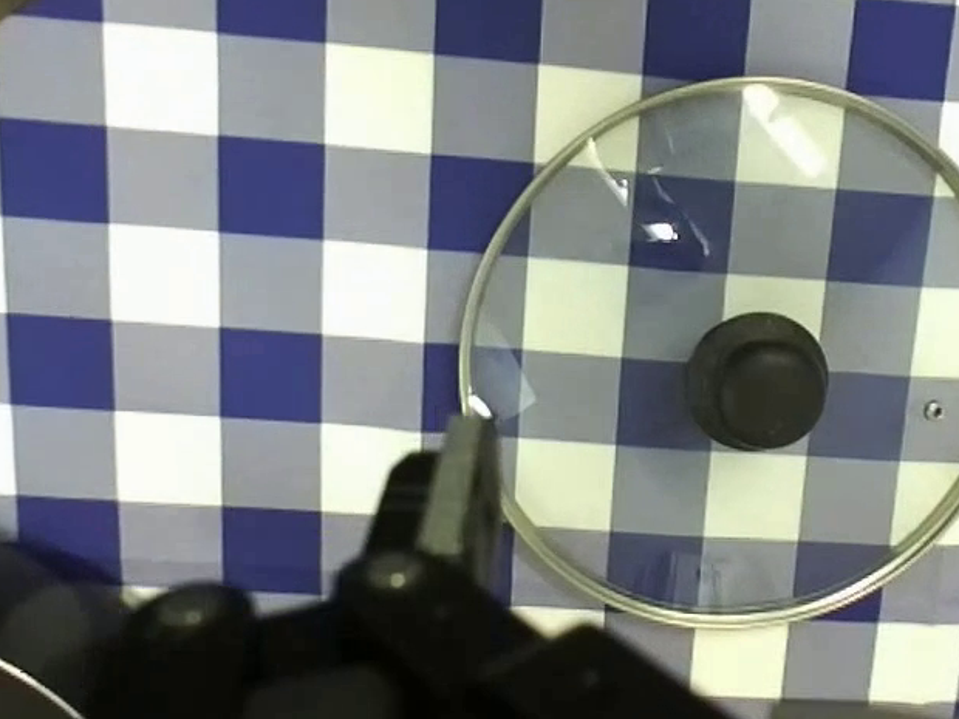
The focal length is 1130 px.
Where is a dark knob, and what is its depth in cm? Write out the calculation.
Pixel: (757, 370)
Edges: (685, 381), (826, 381)
Apparent size = 826 - 685 = 141 px
Physical size ≈ 6.0 cm
Distance from the camera = focal length × physical size / apparent size = 1130 × 6.0 / 141 = 48.1 cm
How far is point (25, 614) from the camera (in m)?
0.441
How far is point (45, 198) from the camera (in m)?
0.467
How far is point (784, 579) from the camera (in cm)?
52.9
